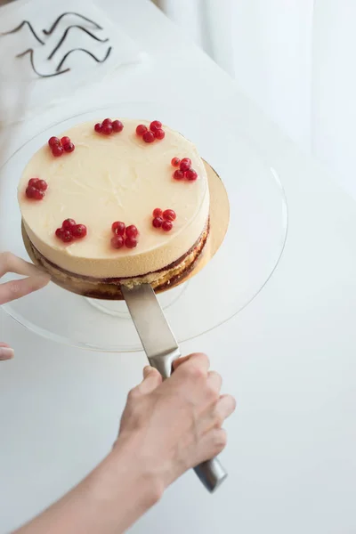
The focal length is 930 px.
- What depth would a depth sensor at the camera report for the cake at (116, 206)? [inches] Tell me briefly.
- I'd say 37.5 inches.
- What depth would a depth sensor at the camera report for the cake server at (164, 357)? [inches] Tell me briefly.
- I'd say 35.1 inches.
- What depth would a depth sensor at the camera report for point (110, 334)? [inches] Tell me briefly.
- I'd say 38.5 inches.
